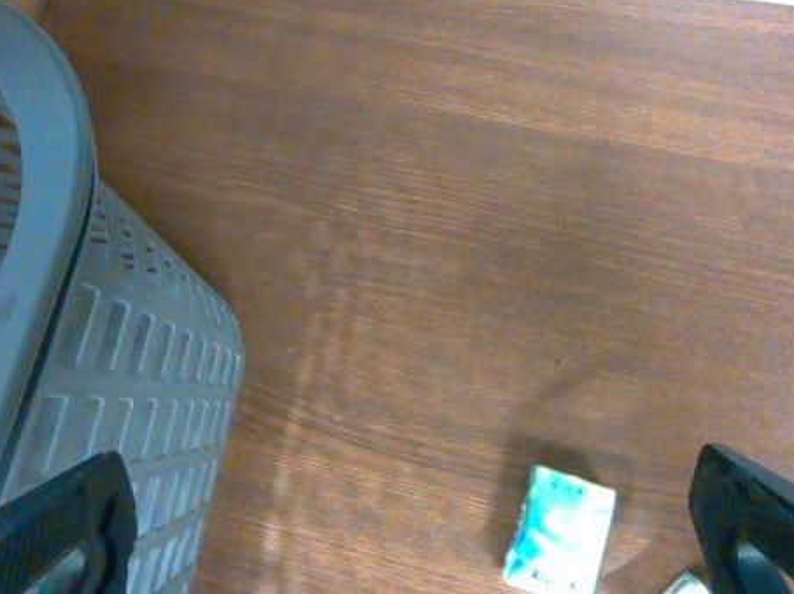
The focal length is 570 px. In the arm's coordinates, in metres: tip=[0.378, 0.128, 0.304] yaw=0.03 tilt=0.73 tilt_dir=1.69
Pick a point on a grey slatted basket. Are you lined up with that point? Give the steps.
Grey slatted basket: at (49, 354)
Where the gripper would land if it went straight down: (451, 450)
Gap right in the image: about -0.103 m
Gap up in the image: about 0.027 m
Image right, in the arm's axes = (cos(yaw), sin(yaw)) = (cos(0.03), sin(0.03)) = (1.000, 0.030)
Image up, in the arm's axes = (-sin(yaw), cos(yaw)) = (-0.030, 1.000)
Move = gap right * image right + gap up * image up = -0.103 * (1.000, 0.030) + 0.027 * (-0.030, 1.000) = (-0.104, 0.024) m
New position = tip + move = (0.378, 0.128) + (-0.104, 0.024) = (0.274, 0.152) m
Length of the move = sqrt((-0.104)^2 + 0.024^2) = 0.107 m
Lined up (within 0.02 m)? 0.107 >= 0.02, so no
